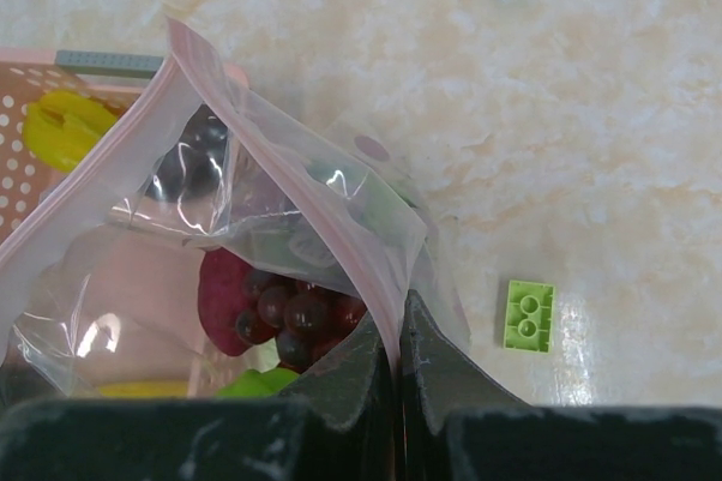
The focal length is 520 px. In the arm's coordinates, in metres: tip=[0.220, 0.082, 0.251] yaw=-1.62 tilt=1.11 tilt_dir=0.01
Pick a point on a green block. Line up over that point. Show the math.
Green block: pixel (530, 295)
Going straight down, the gripper lands at: (399, 298)
Gap right in the picture ≈ 0.063 m
Gap up in the picture ≈ 0.022 m
Picture right, in the arm's axes = (cos(yaw), sin(yaw)) = (cos(-1.62), sin(-1.62)) = (-0.049, -0.999)
Picture up, in the arm's axes = (-sin(yaw), cos(yaw)) = (0.999, -0.049)
Move = gap right · picture right + gap up · picture up = 0.063 · (-0.049, -0.999) + 0.022 · (0.999, -0.049) = (0.019, -0.064) m
Goal = tip + move = (0.220, 0.082) + (0.019, -0.064) = (0.239, 0.018) m
Length of the move = √(0.019² + (-0.064)²) = 0.067 m
Already lined up (within 0.02 m)? 0.067 ≥ 0.02, so no
